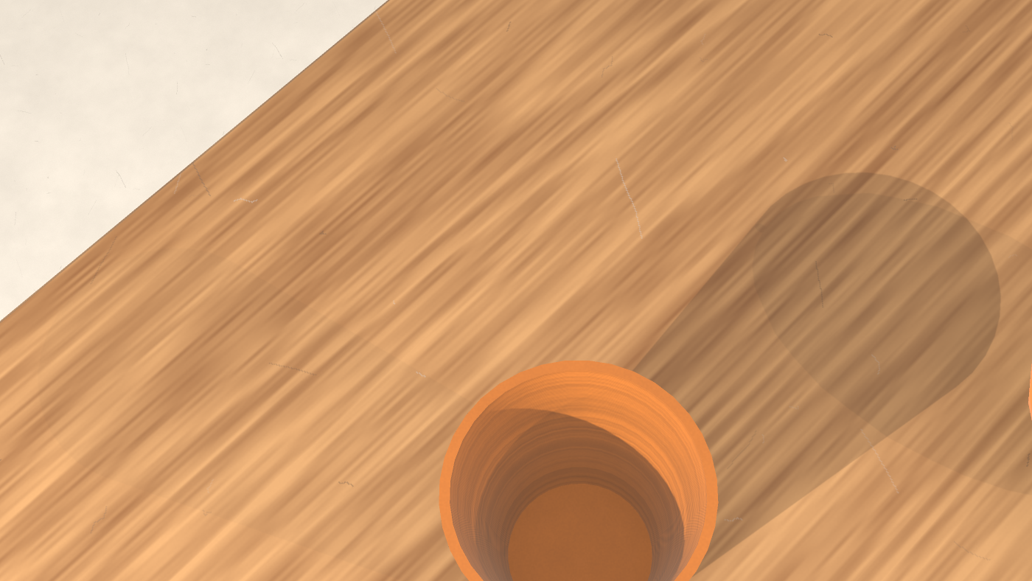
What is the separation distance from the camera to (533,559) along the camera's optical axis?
1.460 ft

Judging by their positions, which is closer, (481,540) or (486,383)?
(481,540)

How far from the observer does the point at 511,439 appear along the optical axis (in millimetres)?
407

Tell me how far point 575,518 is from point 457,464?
8.5 cm

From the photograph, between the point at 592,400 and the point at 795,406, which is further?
the point at 795,406

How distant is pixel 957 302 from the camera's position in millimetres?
477

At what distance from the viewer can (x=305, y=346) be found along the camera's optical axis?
48.3 centimetres

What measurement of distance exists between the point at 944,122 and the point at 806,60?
0.057m

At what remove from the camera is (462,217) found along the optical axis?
0.500m

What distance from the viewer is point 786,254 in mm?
487

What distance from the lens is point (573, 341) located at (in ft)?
1.570

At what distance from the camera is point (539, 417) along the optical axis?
0.405m

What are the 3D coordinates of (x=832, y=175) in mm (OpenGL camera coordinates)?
(117, 42, -499)

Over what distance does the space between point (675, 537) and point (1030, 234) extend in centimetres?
18.5

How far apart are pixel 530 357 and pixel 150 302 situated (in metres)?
0.141

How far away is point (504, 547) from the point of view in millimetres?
441

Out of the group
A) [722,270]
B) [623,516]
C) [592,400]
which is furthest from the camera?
[722,270]

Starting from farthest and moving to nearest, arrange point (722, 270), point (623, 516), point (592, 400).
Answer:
point (722, 270), point (623, 516), point (592, 400)

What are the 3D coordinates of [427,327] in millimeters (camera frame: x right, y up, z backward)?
(-32, -13, -483)

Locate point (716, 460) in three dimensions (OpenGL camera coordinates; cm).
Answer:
(6.8, -5.8, -45.9)

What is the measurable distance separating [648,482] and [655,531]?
0.021 meters

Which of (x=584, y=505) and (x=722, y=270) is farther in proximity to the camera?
(x=722, y=270)

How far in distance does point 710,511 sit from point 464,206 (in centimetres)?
17.9
